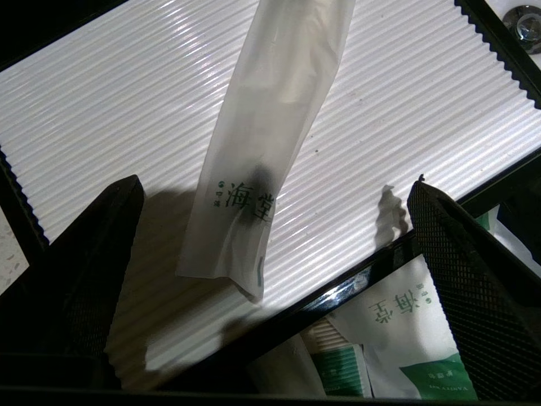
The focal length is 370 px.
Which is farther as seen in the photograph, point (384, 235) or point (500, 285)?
point (384, 235)

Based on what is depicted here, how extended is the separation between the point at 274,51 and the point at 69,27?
9.7 cm

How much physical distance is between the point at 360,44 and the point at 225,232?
10.7 centimetres

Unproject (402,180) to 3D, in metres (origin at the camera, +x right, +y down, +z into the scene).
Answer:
(0.053, -0.009, 0.154)

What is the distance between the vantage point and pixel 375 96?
0.163 meters

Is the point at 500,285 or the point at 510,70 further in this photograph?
the point at 510,70

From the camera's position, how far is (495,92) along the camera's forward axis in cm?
16.5

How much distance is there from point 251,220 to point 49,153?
9.4 centimetres

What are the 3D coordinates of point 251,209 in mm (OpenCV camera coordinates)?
(-8, 2, 135)

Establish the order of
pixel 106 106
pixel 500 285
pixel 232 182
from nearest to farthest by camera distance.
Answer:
pixel 500 285 < pixel 232 182 < pixel 106 106

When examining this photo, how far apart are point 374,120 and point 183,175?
3.33 inches

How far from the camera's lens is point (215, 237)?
12.9cm

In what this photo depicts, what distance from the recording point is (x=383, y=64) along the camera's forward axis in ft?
0.549

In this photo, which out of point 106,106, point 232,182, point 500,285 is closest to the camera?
point 500,285

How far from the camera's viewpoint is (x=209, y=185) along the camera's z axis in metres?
0.139

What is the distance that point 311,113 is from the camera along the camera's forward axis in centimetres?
15.9

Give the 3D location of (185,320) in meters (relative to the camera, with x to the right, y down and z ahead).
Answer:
(-0.033, 0.045, 0.137)

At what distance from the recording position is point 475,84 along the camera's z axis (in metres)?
0.166

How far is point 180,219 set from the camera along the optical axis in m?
0.147

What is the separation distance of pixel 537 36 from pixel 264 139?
42.5cm

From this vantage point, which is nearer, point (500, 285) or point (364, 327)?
point (500, 285)

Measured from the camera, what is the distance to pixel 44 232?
140mm

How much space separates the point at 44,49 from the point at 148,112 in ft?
0.193
